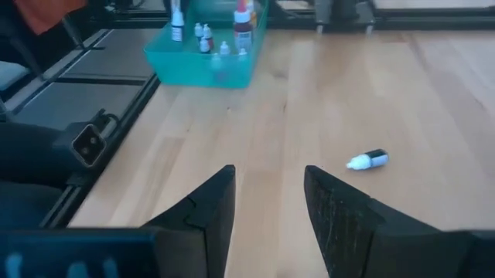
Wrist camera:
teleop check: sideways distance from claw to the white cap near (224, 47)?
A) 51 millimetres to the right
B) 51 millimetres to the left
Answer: B
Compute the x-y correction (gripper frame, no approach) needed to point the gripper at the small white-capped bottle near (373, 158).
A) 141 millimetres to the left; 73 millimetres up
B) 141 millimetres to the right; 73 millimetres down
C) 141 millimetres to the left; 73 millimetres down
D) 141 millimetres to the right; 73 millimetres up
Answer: B
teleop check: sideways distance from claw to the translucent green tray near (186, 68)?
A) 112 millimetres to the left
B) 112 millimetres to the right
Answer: A
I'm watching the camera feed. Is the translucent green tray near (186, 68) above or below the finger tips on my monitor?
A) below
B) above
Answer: B
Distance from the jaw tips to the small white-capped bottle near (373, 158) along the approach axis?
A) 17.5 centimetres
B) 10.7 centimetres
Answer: A
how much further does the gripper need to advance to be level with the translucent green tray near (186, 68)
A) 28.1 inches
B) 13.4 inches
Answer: B
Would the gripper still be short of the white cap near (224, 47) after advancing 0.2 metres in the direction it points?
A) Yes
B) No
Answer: A
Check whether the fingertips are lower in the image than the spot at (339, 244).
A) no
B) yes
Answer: A
